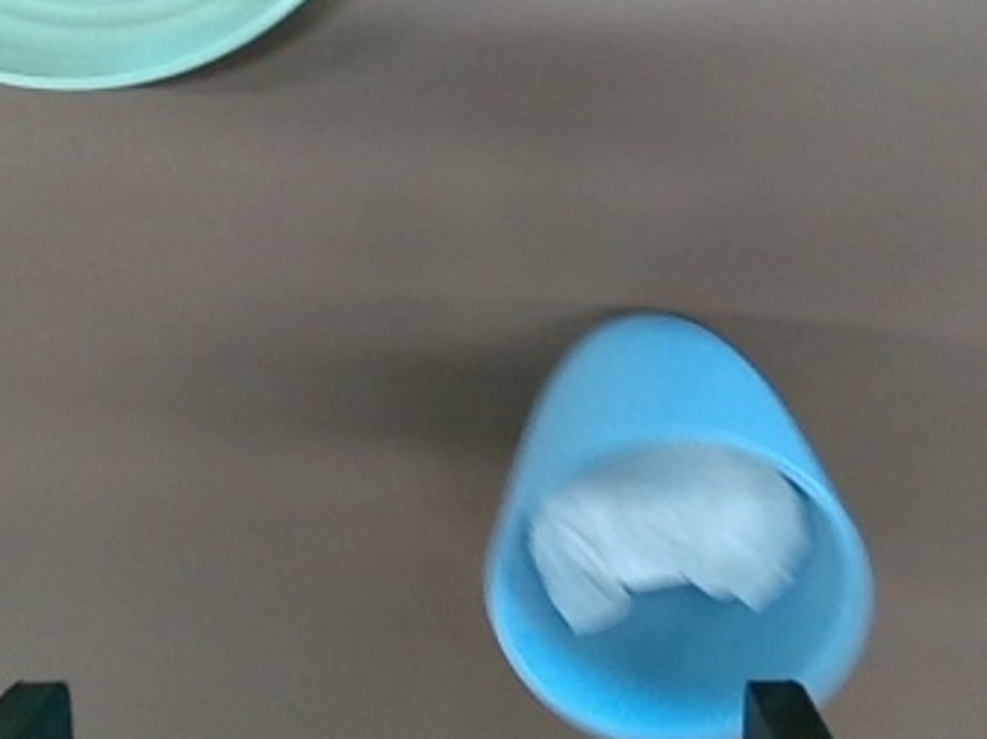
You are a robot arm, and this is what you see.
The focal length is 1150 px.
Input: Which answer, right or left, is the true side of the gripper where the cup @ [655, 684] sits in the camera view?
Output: Right
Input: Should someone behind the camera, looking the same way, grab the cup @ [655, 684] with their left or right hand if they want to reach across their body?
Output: Left
